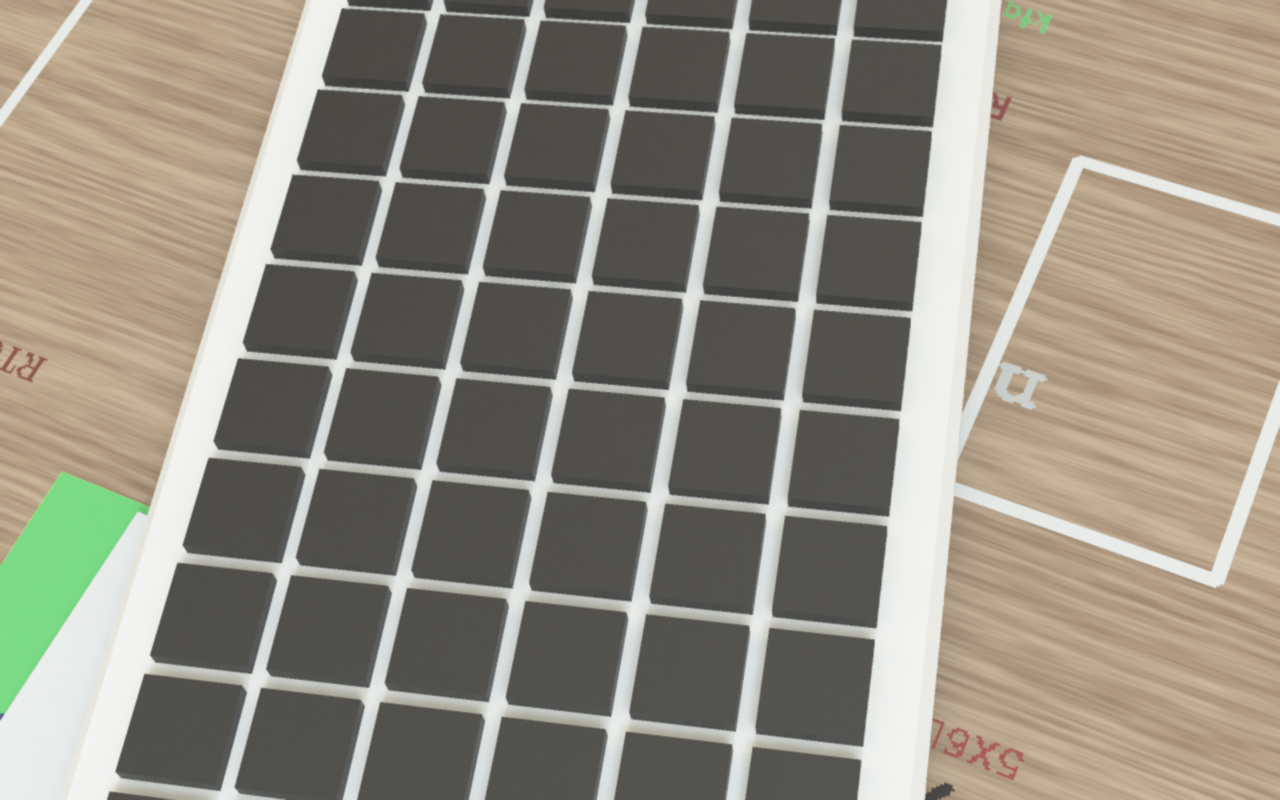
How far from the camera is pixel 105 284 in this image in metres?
0.372

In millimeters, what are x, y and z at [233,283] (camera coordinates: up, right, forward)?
(20, -71, 349)

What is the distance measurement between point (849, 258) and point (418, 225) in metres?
0.075

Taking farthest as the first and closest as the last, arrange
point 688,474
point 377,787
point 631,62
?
point 631,62
point 688,474
point 377,787

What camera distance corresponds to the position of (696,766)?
0.966 feet

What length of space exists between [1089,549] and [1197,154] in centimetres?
8.2

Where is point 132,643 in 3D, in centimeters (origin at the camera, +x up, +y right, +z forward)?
(-3.8, -8.0, 31.7)

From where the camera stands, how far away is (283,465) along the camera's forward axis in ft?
1.071

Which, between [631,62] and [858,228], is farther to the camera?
[631,62]

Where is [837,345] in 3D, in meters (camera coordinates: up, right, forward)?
(0.009, 0.032, 0.327)

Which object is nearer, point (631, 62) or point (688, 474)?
point (688, 474)

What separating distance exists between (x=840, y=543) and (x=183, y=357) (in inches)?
5.06

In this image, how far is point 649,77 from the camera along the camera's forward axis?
35.8 centimetres

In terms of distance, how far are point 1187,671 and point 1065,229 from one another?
0.085m

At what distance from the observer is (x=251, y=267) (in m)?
0.350

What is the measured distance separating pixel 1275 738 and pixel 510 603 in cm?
12.0

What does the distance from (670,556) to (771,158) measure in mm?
77

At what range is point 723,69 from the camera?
35.8cm

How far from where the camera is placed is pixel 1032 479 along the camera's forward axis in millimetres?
333

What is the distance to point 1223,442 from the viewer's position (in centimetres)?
33.3

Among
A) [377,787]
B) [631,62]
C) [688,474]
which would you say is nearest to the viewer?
[377,787]

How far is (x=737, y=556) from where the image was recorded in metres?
0.310

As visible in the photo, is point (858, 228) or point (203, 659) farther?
point (858, 228)
